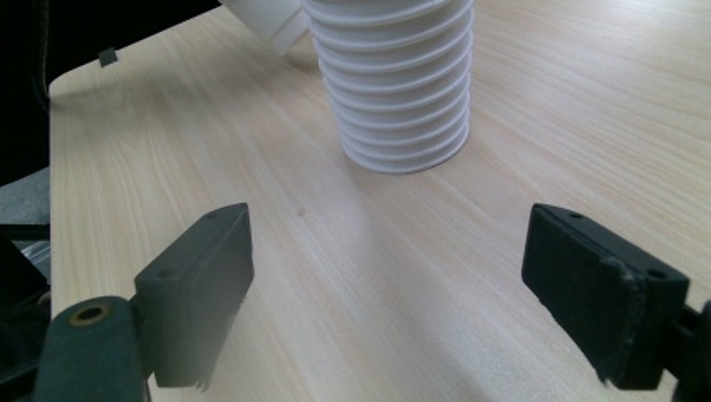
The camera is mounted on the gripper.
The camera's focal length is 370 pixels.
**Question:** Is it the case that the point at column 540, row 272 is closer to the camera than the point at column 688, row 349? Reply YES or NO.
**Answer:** NO

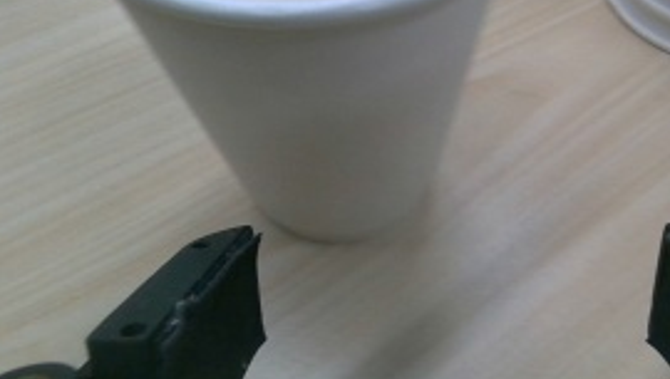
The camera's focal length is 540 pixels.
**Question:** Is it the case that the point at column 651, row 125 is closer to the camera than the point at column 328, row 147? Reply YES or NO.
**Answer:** NO

